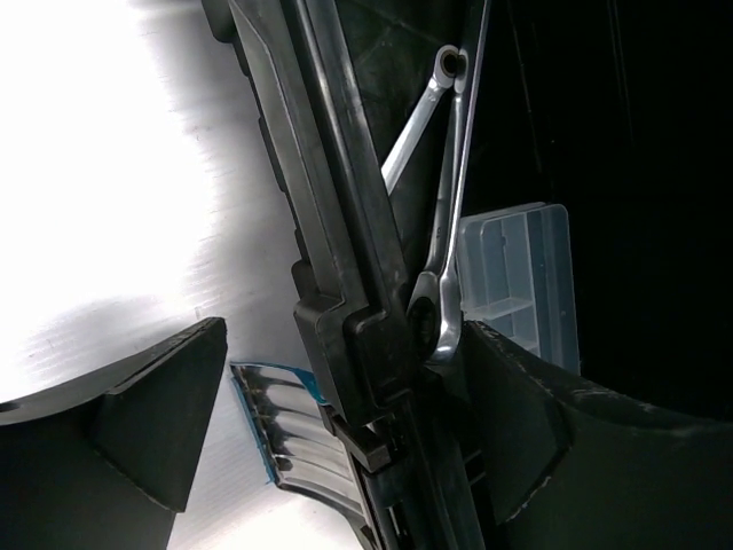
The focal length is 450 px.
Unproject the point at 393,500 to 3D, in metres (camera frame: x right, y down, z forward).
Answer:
(0.010, 0.059, 0.120)

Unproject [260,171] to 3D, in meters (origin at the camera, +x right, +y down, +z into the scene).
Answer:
(-0.043, -0.048, 0.198)

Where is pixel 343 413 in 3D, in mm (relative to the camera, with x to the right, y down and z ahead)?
(-4, 33, 112)

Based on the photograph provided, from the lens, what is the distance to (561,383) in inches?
3.51

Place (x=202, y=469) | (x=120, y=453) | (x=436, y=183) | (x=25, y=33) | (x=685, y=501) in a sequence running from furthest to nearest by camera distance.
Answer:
1. (x=436, y=183)
2. (x=202, y=469)
3. (x=25, y=33)
4. (x=120, y=453)
5. (x=685, y=501)

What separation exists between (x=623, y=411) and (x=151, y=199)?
0.174 meters

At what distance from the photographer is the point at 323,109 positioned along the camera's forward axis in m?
0.099

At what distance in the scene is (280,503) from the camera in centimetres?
21.7

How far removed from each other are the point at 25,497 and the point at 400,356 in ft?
0.255

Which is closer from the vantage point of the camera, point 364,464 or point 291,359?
point 364,464

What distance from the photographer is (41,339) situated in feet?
0.548

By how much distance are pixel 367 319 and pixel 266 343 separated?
110mm

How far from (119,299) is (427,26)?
192 millimetres

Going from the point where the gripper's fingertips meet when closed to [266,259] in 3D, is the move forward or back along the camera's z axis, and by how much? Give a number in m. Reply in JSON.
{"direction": "forward", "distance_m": 0.054}

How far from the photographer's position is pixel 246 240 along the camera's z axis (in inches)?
7.82

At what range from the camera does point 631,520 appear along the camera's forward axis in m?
0.061

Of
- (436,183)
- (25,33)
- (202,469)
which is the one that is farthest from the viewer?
(436,183)

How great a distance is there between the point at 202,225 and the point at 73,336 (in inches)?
2.56

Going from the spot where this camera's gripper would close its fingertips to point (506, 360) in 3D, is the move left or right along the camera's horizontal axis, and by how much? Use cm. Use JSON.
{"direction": "right", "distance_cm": 4.0}

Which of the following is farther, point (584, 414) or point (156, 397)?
point (156, 397)

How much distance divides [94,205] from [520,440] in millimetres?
167

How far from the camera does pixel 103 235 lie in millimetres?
173

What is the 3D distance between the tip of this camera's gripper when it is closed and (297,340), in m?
0.070

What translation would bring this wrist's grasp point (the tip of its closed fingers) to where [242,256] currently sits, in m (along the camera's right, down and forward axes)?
(-0.046, -0.027, 0.049)

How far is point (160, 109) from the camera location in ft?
0.584

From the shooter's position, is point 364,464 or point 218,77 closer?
point 364,464

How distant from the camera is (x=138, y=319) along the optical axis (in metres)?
0.181
